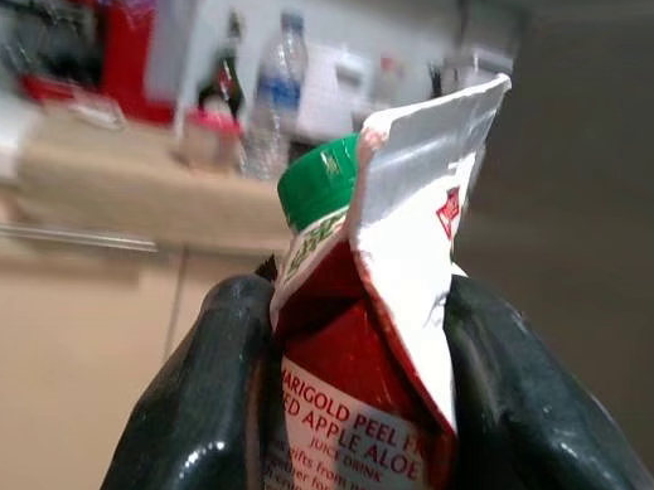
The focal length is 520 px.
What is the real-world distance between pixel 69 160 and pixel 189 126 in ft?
0.495

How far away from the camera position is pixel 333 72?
92.9 centimetres

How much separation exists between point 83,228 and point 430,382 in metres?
0.579

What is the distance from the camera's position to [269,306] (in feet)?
0.261

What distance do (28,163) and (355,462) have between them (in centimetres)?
55.7

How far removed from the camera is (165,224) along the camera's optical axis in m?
0.601

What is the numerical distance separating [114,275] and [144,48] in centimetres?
42.8

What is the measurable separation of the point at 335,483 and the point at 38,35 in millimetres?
944

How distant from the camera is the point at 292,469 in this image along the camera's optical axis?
0.248ft

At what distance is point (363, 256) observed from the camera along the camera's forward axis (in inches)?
2.49

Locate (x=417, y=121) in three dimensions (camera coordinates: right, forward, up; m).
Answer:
(0.011, 0.063, 0.015)

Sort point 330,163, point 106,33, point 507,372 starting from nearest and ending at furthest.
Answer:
point 507,372
point 330,163
point 106,33

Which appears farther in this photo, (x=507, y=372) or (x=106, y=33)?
(x=106, y=33)

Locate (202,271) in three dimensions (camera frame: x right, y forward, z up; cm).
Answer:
(-16.1, 65.4, -3.5)

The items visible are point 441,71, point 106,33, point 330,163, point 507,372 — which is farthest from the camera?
point 441,71

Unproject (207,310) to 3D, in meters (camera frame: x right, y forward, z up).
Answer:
(-0.018, 0.078, -0.010)

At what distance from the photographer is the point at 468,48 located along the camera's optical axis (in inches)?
50.72

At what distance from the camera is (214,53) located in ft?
3.430

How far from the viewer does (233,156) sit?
0.667 m

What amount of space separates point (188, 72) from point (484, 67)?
2.175ft

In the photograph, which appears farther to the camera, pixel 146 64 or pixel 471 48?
pixel 471 48

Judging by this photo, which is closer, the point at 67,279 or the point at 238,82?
the point at 67,279

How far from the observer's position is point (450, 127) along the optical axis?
0.071m
